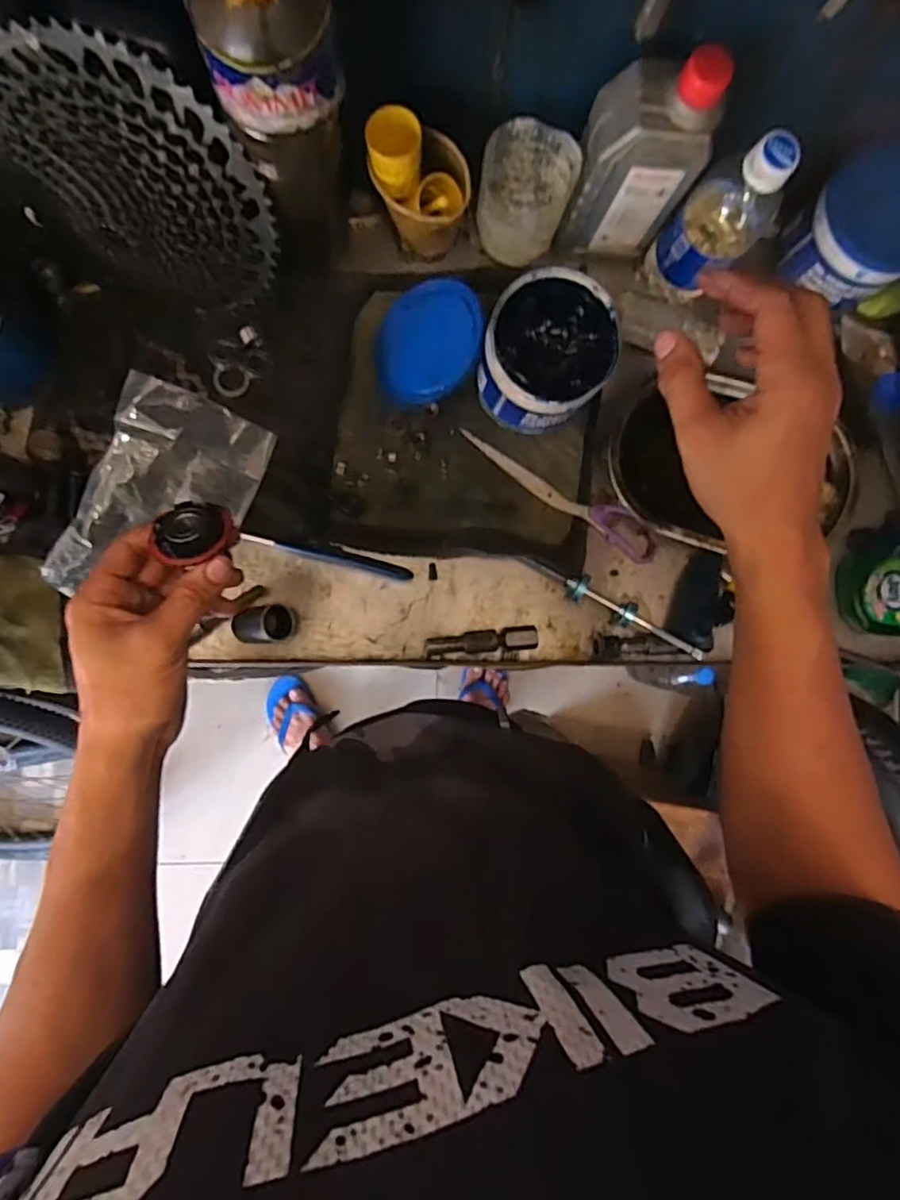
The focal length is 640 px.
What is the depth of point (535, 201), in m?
0.485
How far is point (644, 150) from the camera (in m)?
0.452
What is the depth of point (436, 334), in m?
0.531
